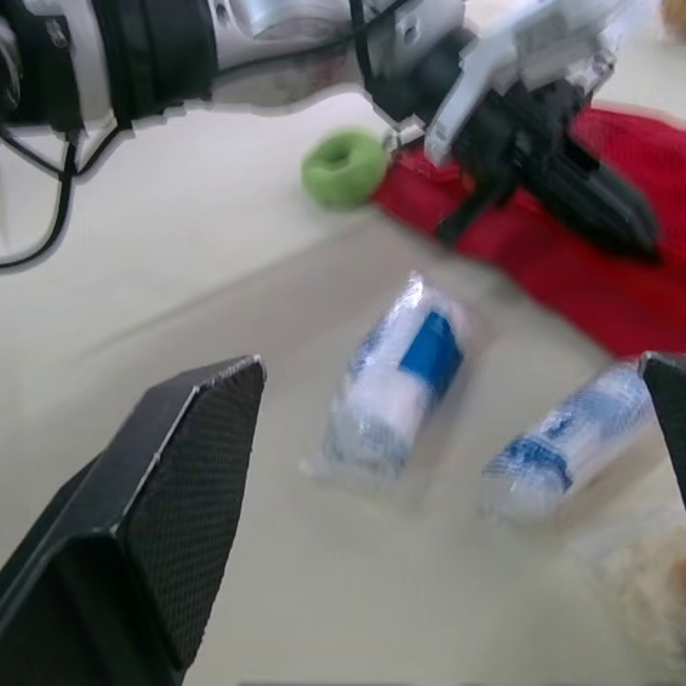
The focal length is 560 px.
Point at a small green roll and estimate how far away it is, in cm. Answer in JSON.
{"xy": [343, 163], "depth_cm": 35.9}
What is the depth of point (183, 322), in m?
0.291
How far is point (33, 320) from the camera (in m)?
0.307
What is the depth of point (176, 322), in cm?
29.2
